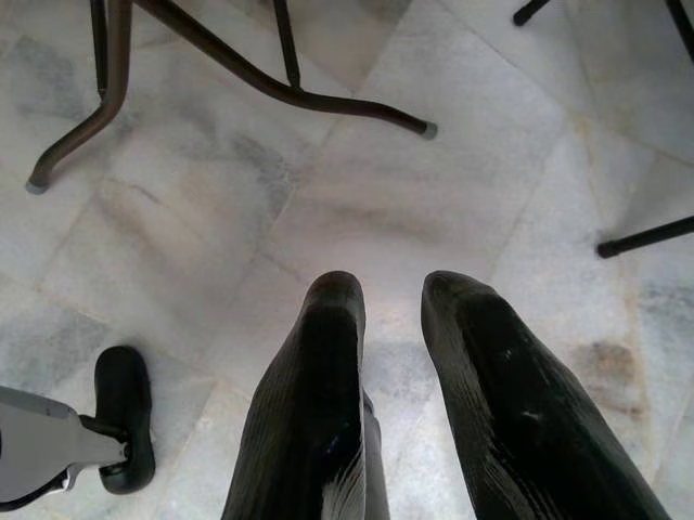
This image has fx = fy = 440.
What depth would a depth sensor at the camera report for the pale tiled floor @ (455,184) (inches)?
approximately 27.6 inches

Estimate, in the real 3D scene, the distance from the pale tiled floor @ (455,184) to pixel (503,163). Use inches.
approximately 3.5 inches

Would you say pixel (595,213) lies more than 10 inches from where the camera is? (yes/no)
yes

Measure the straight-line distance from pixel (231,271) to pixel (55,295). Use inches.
approximately 10.6 inches

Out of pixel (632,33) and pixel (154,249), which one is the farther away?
pixel (632,33)

